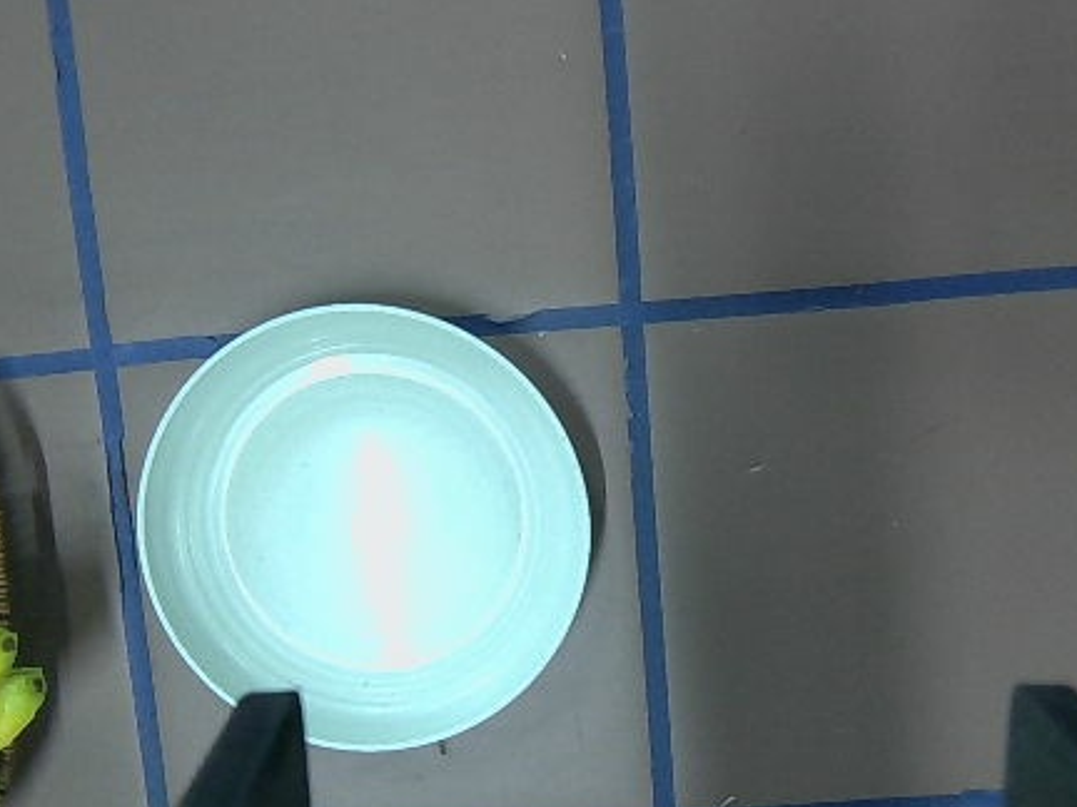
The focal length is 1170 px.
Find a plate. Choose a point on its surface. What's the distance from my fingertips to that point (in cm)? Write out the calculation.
Where the fingertips would meet: pixel (655, 712), depth ≈ 15.9 cm
Plate: pixel (365, 506), depth ≈ 52.2 cm
Ahead = object depth − fingertip depth = 52.2 − 15.9 = 36.3 cm
Right of the fingertips ≈ -10.4 cm
Down from the fingertips ≈ -0.4 cm
Distance = √(ahead² + right² + down²) = √(36.3² + (-10.4)² + (-0.4)²) = 37.8 cm
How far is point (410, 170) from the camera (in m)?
0.507
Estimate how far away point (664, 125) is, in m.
0.501
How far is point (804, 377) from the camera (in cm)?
51.3
